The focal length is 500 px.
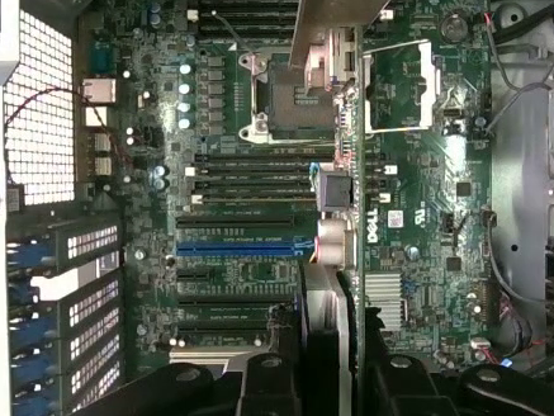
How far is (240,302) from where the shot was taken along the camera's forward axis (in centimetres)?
39.1

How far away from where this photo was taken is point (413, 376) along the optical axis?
10.6 centimetres

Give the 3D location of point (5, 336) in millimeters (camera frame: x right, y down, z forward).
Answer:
(-129, 61, 245)

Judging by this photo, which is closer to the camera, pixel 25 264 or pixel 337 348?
pixel 337 348

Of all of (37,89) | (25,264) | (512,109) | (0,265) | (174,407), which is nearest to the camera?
(174,407)

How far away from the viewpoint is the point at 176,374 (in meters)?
0.10

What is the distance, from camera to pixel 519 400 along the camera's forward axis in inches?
3.66

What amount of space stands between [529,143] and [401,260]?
0.14 m

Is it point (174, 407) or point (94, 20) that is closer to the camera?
point (174, 407)

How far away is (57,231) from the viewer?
285mm

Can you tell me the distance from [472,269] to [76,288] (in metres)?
0.28

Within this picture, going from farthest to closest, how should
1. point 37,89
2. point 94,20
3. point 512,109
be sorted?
point 512,109 > point 94,20 > point 37,89

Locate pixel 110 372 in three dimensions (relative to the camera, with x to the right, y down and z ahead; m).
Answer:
(-0.118, 0.117, 0.366)

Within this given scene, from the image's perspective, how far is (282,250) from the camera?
0.39m

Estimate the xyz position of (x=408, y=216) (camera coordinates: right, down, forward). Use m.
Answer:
(0.102, 0.006, 0.382)

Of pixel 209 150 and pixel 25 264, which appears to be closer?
pixel 25 264

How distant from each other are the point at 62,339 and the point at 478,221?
0.981ft

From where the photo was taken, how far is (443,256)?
38.4 centimetres

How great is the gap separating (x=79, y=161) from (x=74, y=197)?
26 millimetres

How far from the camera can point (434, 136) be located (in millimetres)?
377

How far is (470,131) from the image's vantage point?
0.38 m

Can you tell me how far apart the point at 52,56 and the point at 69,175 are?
79mm

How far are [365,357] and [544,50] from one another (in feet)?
1.19
